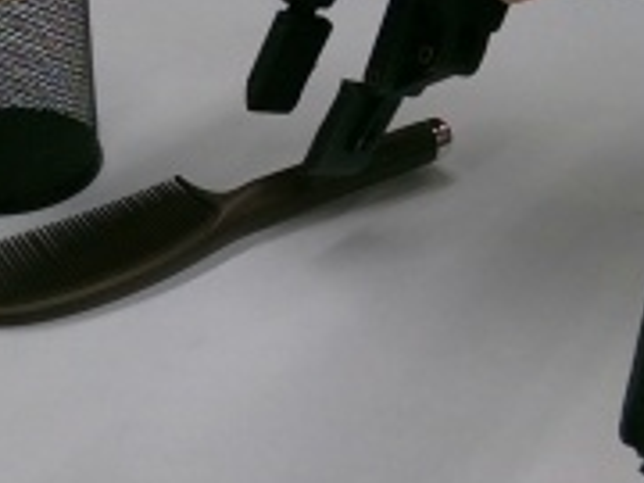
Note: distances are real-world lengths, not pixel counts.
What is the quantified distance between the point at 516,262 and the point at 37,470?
19.6 centimetres

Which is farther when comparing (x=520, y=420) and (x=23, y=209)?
(x=23, y=209)

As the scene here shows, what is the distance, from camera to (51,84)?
0.934 feet

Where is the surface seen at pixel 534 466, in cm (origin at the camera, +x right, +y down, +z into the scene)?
(6.2, 6.6, 23.4)

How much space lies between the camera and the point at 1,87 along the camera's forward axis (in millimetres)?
273

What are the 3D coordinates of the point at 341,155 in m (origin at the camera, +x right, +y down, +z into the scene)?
(0.006, -0.031, 0.291)

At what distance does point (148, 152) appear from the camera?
1.160ft

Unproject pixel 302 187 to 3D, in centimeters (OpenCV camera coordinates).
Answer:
(-0.9, -2.1, 31.8)

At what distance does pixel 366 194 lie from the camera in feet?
1.125

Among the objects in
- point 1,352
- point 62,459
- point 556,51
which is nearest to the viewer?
point 62,459

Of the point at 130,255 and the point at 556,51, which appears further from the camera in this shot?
the point at 556,51

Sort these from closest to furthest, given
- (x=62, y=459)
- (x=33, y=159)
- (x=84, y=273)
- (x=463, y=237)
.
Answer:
(x=62, y=459), (x=84, y=273), (x=33, y=159), (x=463, y=237)

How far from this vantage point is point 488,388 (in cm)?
25.8

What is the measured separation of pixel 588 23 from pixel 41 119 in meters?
0.381

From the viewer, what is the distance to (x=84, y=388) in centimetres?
23.5

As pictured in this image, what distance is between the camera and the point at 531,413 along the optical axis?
252 mm

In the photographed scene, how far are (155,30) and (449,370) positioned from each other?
0.300 m

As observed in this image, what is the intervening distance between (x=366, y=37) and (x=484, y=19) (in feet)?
0.781

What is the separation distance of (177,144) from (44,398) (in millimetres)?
162

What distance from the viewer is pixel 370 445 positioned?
0.232 m

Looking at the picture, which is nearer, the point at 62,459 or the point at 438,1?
the point at 62,459

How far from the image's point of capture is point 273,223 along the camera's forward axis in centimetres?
31.7

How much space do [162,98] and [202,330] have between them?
173 millimetres
